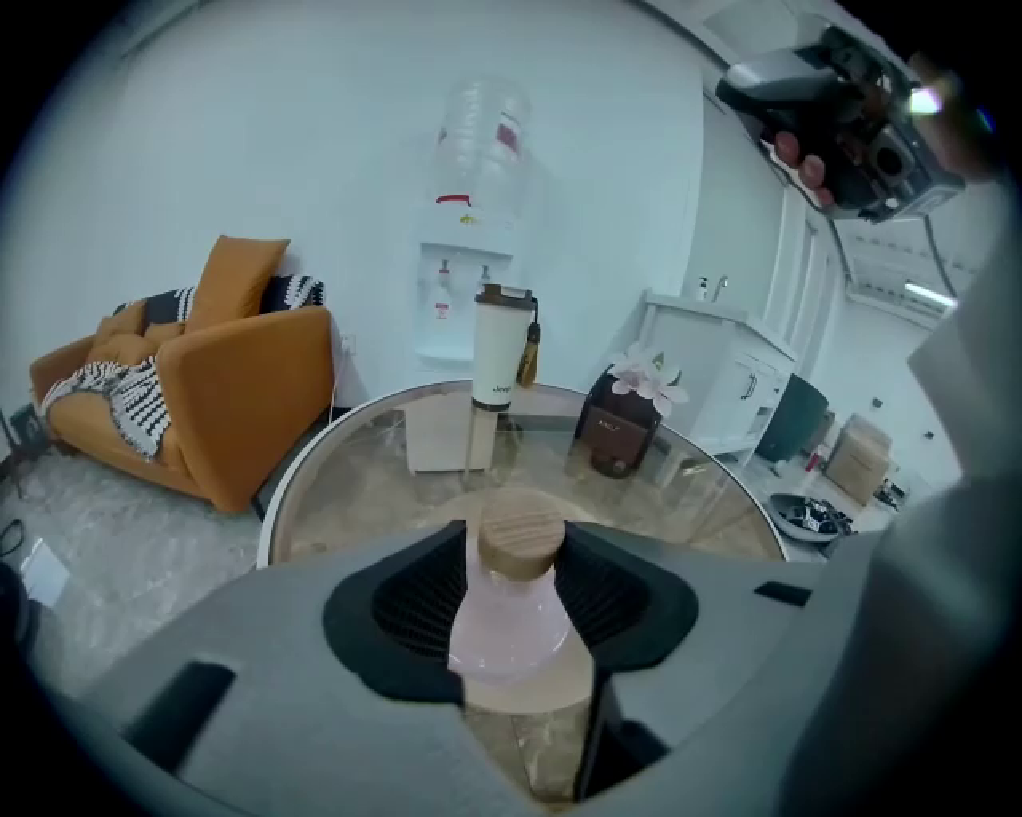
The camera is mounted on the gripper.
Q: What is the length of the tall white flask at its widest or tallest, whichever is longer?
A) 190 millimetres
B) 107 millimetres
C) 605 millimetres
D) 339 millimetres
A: A) 190 millimetres
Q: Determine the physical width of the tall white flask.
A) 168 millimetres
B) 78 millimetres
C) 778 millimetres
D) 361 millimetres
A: B) 78 millimetres
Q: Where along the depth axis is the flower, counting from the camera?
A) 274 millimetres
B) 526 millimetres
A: A) 274 millimetres
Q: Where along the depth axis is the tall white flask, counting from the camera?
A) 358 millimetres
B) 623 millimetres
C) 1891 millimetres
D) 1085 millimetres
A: A) 358 millimetres
